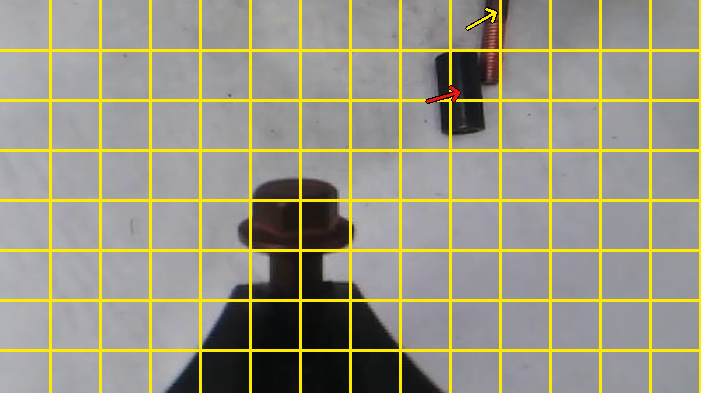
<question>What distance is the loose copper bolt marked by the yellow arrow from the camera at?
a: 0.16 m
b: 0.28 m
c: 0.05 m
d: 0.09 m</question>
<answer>b</answer>
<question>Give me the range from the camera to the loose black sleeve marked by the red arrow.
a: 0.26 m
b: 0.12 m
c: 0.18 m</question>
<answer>a</answer>
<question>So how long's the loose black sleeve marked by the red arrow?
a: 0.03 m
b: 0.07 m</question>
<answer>a</answer>
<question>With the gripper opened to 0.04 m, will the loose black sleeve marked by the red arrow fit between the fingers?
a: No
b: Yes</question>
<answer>b</answer>
